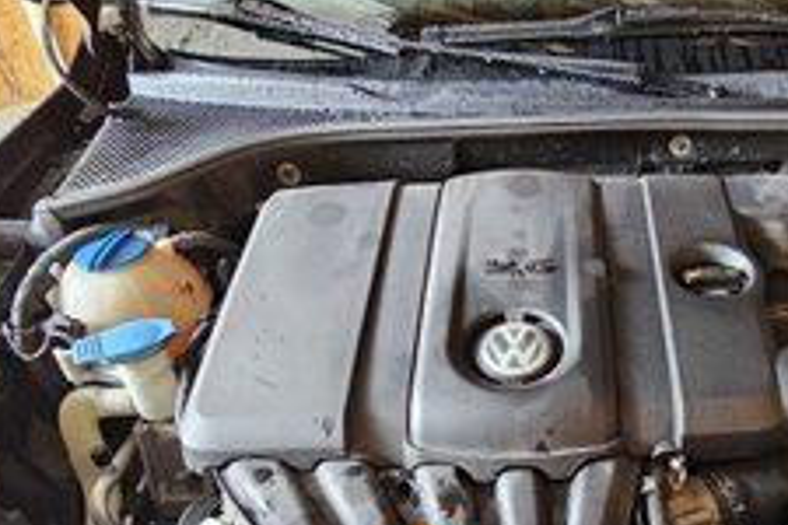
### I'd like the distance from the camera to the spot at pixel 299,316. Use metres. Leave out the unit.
1.26

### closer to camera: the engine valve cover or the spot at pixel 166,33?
engine valve cover

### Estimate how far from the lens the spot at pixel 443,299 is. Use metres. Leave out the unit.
1.26

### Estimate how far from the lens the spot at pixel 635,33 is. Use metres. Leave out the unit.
1.59

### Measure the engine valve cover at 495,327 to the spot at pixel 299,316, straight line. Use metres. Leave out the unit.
0.21

